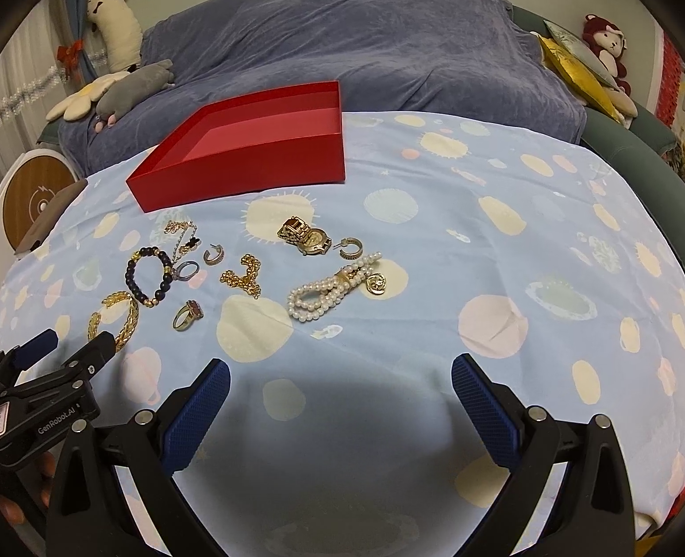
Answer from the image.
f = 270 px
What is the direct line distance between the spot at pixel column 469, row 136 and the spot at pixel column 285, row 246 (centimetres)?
31
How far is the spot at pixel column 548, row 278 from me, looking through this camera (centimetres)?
17
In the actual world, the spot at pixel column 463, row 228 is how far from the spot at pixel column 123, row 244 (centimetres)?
33
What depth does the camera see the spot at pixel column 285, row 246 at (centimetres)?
20
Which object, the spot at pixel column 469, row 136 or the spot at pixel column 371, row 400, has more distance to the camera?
spot at pixel column 469, row 136
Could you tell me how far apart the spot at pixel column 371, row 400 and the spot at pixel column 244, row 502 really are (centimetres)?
9
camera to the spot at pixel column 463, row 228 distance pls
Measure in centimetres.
20
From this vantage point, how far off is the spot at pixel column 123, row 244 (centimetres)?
22
